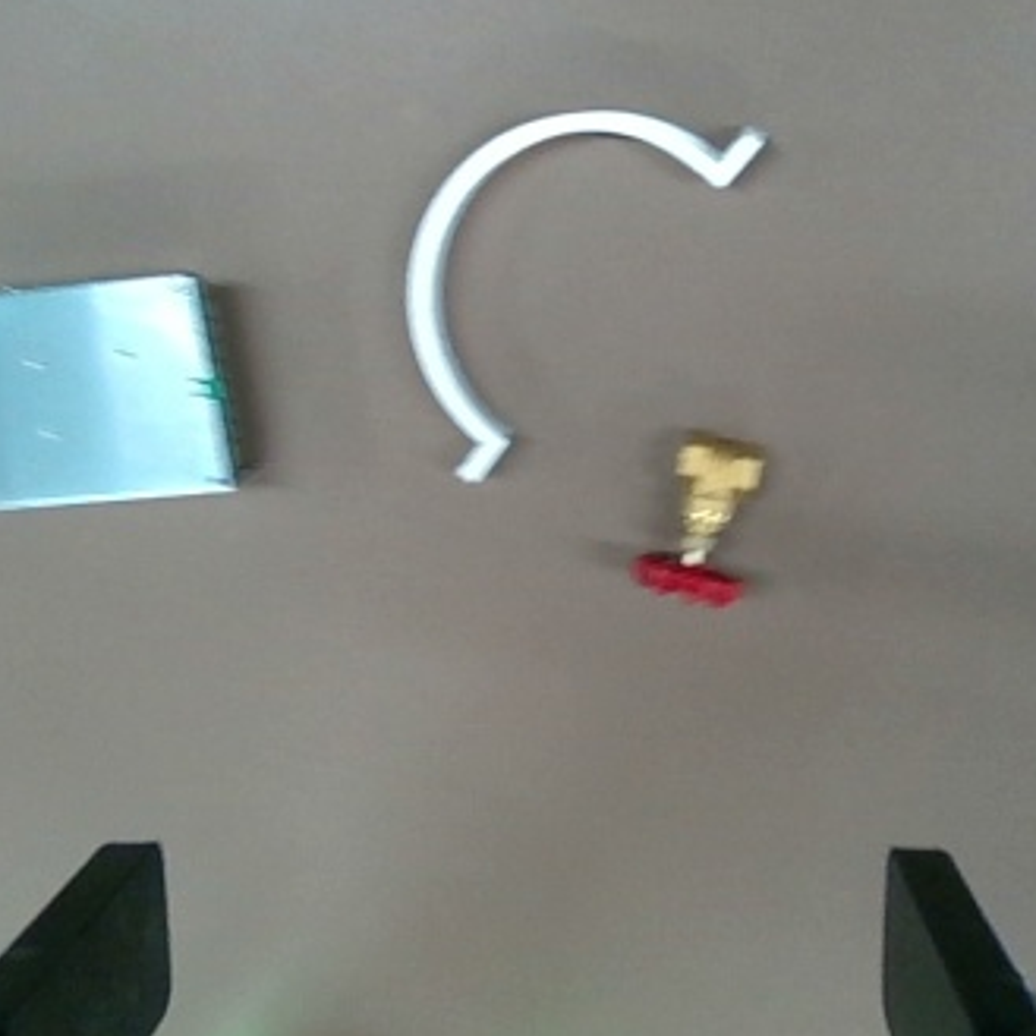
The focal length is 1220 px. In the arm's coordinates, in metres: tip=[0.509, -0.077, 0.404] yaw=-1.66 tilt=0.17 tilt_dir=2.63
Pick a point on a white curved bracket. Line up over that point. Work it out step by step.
White curved bracket: at (722, 168)
Going straight down, the gripper lands at: (639, 375)
Error right in the image ~ 0.037 m
Error up in the image ~ 0.092 m
Image right, in the arm's axes = (cos(yaw), sin(yaw)) = (cos(-1.66), sin(-1.66)) = (-0.089, -0.996)
Image up, in the arm's axes = (-sin(yaw), cos(yaw)) = (0.996, -0.089)
Move = error right * image right + error up * image up = 0.037 * (-0.089, -0.996) + 0.092 * (0.996, -0.089) = (0.088, -0.045) m
Goal = tip + move = (0.509, -0.077) + (0.088, -0.045) = (0.597, -0.122) m
Length of the move = sqrt(0.088**2 + (-0.045)**2) = 0.099 m
Lined up before moving (within 0.02 m)? 0.099 >= 0.02, so no
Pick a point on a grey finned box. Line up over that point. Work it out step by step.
Grey finned box: at (77, 392)
Going straight down, the gripper lands at: (639, 375)
Error right in the image ~ -0.250 m
Error up in the image ~ 0.002 m
Image right, in the arm's axes = (cos(yaw), sin(yaw)) = (cos(-1.66), sin(-1.66)) = (-0.089, -0.996)
Image up, in the arm's axes = (-sin(yaw), cos(yaw)) = (0.996, -0.089)
Move = error right * image right + error up * image up = -0.250 * (-0.089, -0.996) + 0.002 * (0.996, -0.089) = (0.024, 0.249) m
Goal = tip + move = (0.509, -0.077) + (0.024, 0.249) = (0.533, 0.172) m
Length of the move = sqrt(0.024**2 + 0.249**2) = 0.250 m
Lined up before moving (within 0.02 m)? 0.250 >= 0.02, so no
